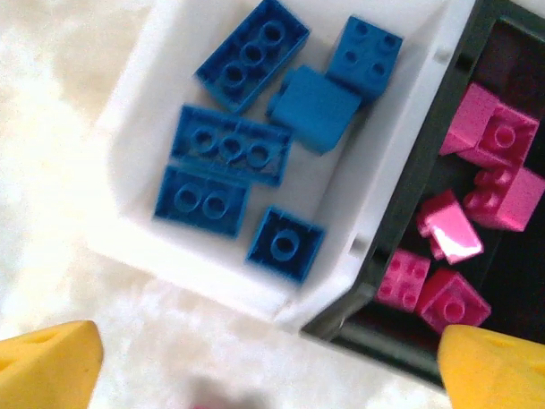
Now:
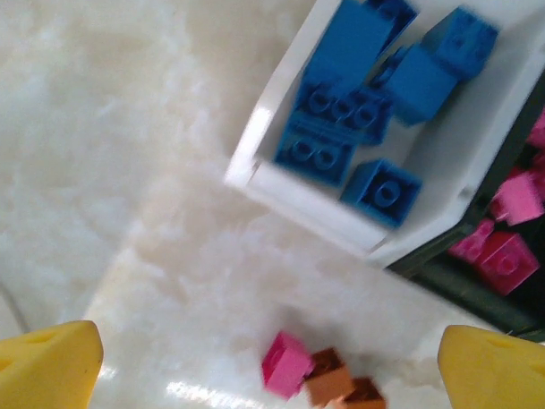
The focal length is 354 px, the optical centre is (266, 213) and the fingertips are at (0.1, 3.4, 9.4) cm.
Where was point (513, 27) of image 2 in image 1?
[415, 31]
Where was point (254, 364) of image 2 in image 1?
out of view
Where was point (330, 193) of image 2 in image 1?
[224, 248]
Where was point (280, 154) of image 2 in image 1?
[161, 206]
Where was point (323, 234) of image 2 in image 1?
[219, 298]
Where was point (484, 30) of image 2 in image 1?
[383, 39]
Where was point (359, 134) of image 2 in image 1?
[253, 175]
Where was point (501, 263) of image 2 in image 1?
[446, 309]
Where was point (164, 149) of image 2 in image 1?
[39, 210]
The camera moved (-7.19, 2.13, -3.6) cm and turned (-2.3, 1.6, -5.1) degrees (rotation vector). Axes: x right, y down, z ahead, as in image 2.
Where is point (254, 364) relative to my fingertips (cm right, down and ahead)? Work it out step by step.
In image 1: out of view, so can't triangulate
Estimated depth ≈ 26.0 cm
Right of the camera ≈ -1.0 cm
Down from the camera ≈ 11.2 cm
Offset = (right, down, depth) - fingertips = (-1.0, 11.2, 26.0) - (0.1, 3.4, 9.4) = (-1.1, 7.8, 16.6) cm
If I closed now, would that point be between the fingertips? no
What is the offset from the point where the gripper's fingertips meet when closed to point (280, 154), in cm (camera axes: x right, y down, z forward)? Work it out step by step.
In image 1: (161, 206)
Lens distortion: small
With the camera's turn undone = (161, 206) rotated by (2.3, -1.6, 5.1) degrees = (152, 182)
Disparity in x = 152 - 280 = -128 px
Pixels from centre = 152 - 266 = -114 px
Depth = (focal length · move right - pixels from centre · move ahead) / disparity = (354 · (-7.19) - (-114) · (-3.6)) / (-128) = (-2545.26 - 410.4) / (-128) = -2955.66 / (-128) = 23.1 cm
Right of the camera = (x - centre x) · depth / focal length = (280 - 266) · 23.1 / 354 = 0.9 cm
Down from the camera = (y - centre y) · depth / focal length = (154 - 213) · 23.1 / 354 = -3.9 cm
Offset = (right, down, depth) - fingertips = (0.9, -3.9, 23.1) - (0.1, 3.4, 9.4) = (0.8, -7.3, 13.7) cm
If I closed now, would that point be between the fingertips? no
